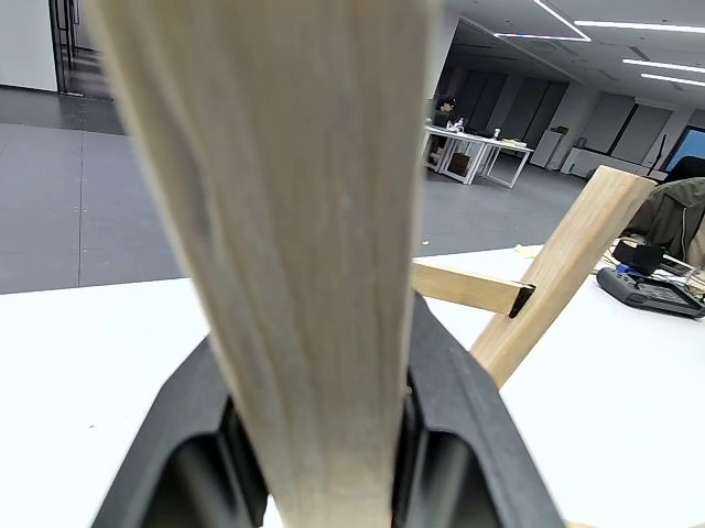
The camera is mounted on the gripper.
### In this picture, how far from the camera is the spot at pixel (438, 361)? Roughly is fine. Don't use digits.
Six centimetres.

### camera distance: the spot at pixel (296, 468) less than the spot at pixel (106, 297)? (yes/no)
Yes.

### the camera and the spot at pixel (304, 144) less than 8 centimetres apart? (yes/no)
Yes.

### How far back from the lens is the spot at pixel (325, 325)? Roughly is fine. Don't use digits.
Five centimetres.

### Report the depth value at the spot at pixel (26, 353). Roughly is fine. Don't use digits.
Twenty-five centimetres.

